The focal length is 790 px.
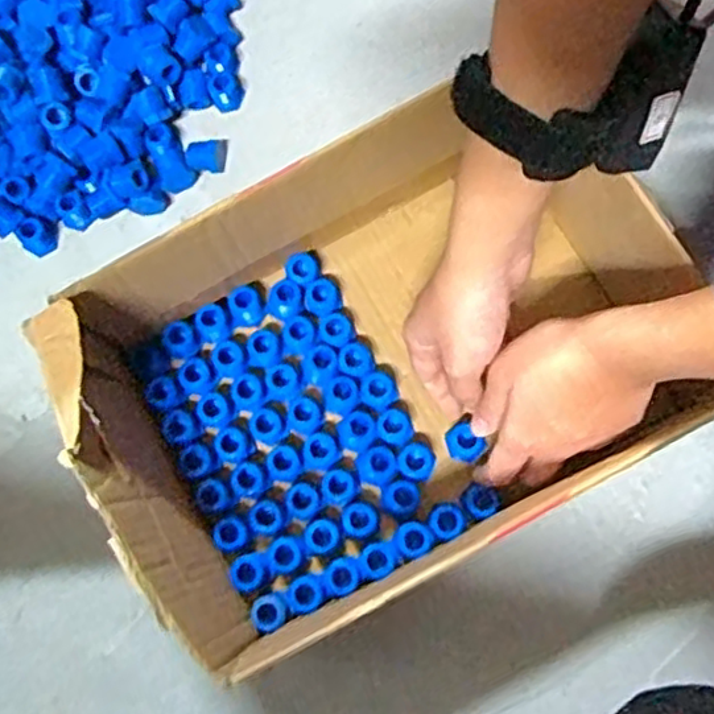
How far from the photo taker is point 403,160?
0.459 m

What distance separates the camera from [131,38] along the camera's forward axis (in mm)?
523

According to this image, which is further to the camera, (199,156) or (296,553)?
(199,156)

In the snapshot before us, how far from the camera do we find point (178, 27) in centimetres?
53.4

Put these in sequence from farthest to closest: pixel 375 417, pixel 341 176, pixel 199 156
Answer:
pixel 199 156
pixel 375 417
pixel 341 176

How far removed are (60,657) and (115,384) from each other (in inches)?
6.41

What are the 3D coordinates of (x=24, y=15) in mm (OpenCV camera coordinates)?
(-231, -237, 532)

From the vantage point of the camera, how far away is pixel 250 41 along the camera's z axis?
22.23 inches

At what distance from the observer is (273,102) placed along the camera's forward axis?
0.553m

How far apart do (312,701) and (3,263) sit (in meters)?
0.350

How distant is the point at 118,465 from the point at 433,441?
0.638 feet

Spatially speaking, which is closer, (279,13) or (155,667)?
(155,667)

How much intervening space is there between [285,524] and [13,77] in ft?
1.128

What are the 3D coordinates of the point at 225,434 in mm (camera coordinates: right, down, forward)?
(-81, 48, 483)

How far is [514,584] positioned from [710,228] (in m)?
0.265

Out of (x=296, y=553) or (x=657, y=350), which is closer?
(x=657, y=350)

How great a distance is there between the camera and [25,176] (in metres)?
0.526

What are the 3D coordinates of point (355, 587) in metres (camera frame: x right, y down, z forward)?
(-0.001, 0.131, 0.453)

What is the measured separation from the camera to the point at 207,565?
443 millimetres

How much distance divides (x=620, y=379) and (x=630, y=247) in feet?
0.318

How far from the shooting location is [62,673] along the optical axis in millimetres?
465

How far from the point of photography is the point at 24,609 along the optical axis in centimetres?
47.8

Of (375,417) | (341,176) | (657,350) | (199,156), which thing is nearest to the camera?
(657,350)
